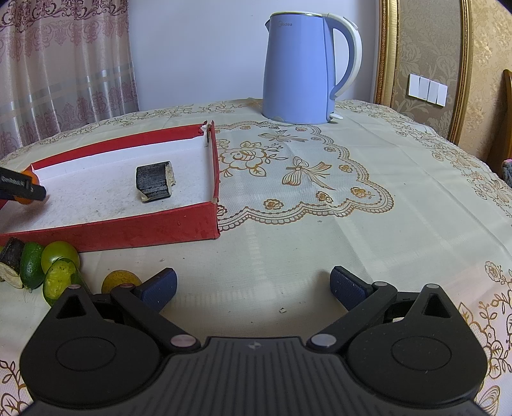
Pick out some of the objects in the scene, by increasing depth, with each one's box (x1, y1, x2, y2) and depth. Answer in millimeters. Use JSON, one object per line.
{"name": "green round fruit", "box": [43, 258, 90, 306], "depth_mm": 113}
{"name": "brown round fruit", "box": [101, 270, 142, 294], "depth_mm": 125}
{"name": "green round fruit", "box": [41, 241, 80, 273], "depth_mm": 132}
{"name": "red and white box", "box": [0, 122, 220, 252], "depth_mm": 225}
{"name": "blue electric kettle", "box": [262, 12, 362, 124], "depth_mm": 397}
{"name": "white wall switch", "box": [436, 84, 448, 107], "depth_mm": 607}
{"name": "white wall switch", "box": [427, 81, 440, 104], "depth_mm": 609}
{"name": "white wall switch", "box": [418, 77, 430, 100], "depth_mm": 623}
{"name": "white wall switch", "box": [408, 74, 420, 98], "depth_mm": 637}

